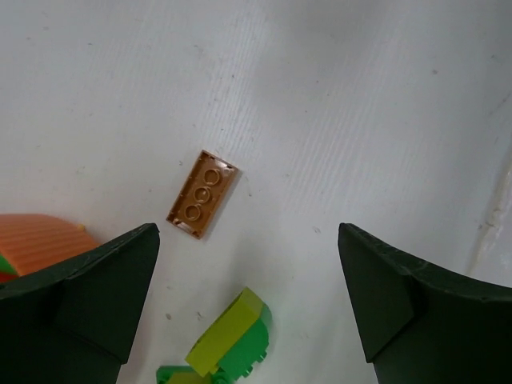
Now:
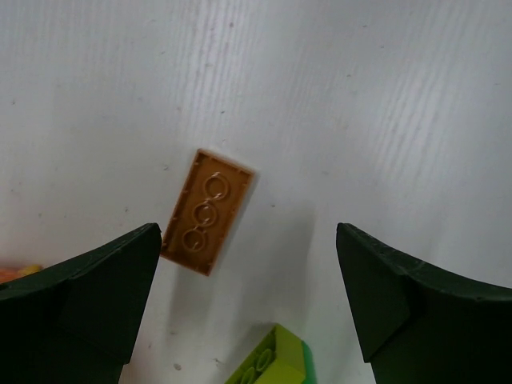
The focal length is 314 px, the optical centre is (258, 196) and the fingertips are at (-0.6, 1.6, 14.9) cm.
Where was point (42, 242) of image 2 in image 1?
[89, 208]
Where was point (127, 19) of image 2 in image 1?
[169, 69]
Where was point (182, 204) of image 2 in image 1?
[188, 186]
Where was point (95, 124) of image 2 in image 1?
[139, 131]
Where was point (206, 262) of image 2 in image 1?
[198, 228]
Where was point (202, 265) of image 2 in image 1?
[196, 230]
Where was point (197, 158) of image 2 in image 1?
[200, 155]
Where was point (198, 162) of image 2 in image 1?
[201, 158]
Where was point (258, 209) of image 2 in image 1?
[239, 196]
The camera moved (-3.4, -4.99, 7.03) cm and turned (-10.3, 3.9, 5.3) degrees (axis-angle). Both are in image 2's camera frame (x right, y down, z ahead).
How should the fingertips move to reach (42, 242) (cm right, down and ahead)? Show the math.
Same point in image 1: (89, 208)
Lens distortion: small
With the camera's turn undone = (89, 208) rotated by (10.3, -3.9, -5.3) degrees = (59, 168)
Shift in y = 168 - 242 = -74 px
Pixels from centre = 168 - 196 = -28 px
Depth = (focal length × move down - pixels from centre × move ahead) / shift = (314 × (-4.99) - (-28) × 7.03) / (-74) = (-1566.86 - (-196.84)) / (-74) = -1370.02 / (-74) = 18.5 cm
Right of the camera ≈ -12.9 cm
Down from the camera ≈ 2.7 cm
From the fingertips = (right, down, depth) - fingertips = (-12.9, 2.7, 18.5) - (-0.6, 1.6, 14.9) = (-12.3, 1.1, 3.6) cm
Is that point where the fingertips would close? no
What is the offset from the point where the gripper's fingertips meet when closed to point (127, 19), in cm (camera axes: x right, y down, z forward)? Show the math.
Same point in image 1: (169, 69)
Lens distortion: small, but there's too little parallax to triangulate reliably
Depth ≈ 16.0 cm
Right of the camera = (x - centre x) × depth / focal length = (127 - 258) × 16.0 / 314 = -6.7 cm
Down from the camera = (y - centre y) × depth / focal length = (19 - 196) × 16.0 / 314 = -9.0 cm
From the fingertips = (right, down, depth) - fingertips = (-6.7, -9.0, 16.0) - (-0.6, 1.6, 14.9) = (-6.1, -10.6, 1.1) cm
Is that point where the fingertips would close? no
